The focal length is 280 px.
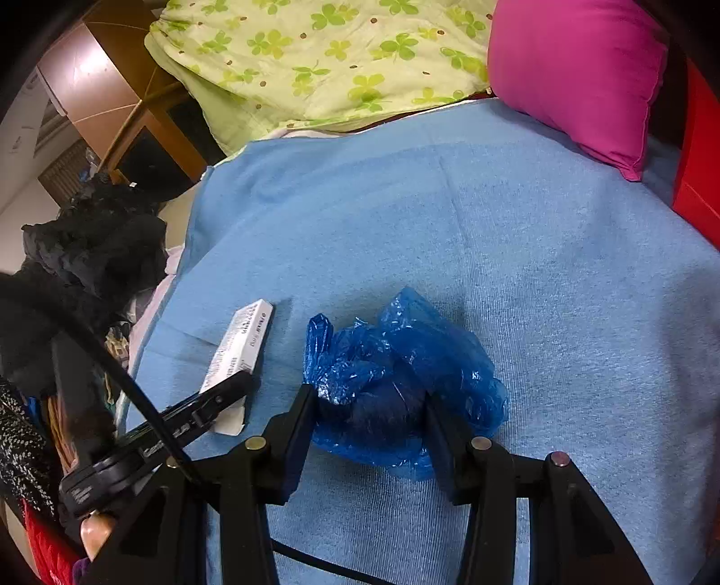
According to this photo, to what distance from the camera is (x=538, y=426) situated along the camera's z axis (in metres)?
0.12

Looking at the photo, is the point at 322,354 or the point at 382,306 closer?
the point at 322,354

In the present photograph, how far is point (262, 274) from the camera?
0.31 metres

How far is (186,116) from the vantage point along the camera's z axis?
23.98 inches

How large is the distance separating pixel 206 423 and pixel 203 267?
1.205 feet

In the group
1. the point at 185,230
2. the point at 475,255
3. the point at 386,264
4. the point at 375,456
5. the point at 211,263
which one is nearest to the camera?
the point at 375,456

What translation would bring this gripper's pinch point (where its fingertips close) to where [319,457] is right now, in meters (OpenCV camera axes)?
(-0.030, 0.053, 0.031)

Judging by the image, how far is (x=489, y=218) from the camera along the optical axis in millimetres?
203

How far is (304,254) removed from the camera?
0.29 meters

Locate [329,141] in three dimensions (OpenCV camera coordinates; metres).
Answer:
(-0.072, -0.359, 0.478)

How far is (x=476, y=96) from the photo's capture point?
453 millimetres

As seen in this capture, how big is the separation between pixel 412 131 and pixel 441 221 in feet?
0.89

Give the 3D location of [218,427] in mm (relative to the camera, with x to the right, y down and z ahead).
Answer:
(-123, 93, 196)

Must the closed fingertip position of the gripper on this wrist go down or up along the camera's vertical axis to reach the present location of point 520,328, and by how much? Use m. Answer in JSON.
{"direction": "up", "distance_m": 0.030}

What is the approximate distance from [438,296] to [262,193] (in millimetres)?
416

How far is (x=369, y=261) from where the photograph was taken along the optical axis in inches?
9.28

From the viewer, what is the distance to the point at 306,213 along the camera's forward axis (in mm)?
341

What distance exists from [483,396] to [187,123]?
108.9 centimetres

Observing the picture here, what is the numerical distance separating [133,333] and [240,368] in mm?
496

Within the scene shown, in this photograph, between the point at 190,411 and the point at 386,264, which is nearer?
the point at 190,411

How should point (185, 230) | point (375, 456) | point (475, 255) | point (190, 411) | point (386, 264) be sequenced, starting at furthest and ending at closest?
1. point (185, 230)
2. point (386, 264)
3. point (475, 255)
4. point (190, 411)
5. point (375, 456)

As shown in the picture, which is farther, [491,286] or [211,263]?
[211,263]

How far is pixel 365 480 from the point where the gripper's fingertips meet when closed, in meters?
0.06

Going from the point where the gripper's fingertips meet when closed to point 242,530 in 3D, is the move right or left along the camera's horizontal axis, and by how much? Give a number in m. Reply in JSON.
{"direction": "left", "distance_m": 0.028}

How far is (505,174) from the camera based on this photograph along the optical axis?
226 millimetres

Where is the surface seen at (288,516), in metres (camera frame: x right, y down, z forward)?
(-0.051, 0.133, 0.144)

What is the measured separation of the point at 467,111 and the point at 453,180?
0.28 metres
